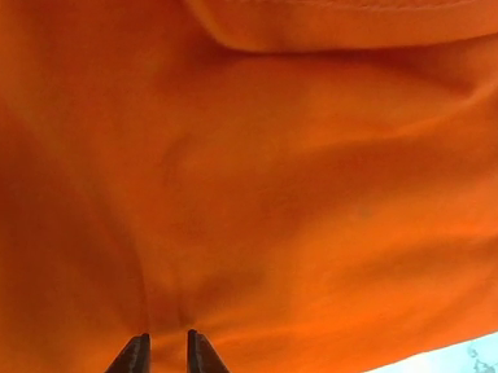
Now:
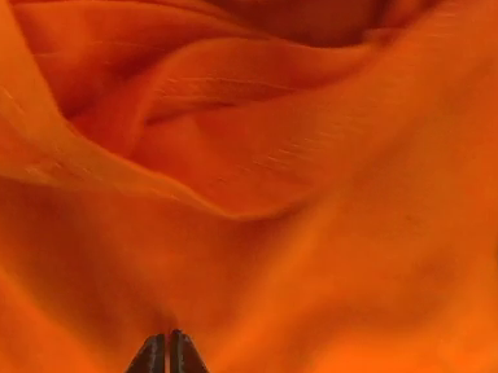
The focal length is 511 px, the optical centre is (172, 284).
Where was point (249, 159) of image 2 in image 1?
out of view
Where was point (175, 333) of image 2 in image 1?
moved
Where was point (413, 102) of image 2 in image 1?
out of view
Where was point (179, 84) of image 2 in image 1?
out of view
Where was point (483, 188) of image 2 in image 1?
out of view
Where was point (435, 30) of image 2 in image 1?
out of view
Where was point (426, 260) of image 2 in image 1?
out of view
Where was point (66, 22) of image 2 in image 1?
out of view
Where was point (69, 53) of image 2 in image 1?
out of view
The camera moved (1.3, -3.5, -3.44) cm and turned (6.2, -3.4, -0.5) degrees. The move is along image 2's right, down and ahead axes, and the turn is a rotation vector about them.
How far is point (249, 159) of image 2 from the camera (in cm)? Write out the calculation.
Match in image 1: out of view, so can't triangulate
Estimated depth ≈ 14.0 cm
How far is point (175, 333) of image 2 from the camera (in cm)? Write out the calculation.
Match in image 1: it moved, so can't triangulate
Estimated depth ≈ 15.1 cm
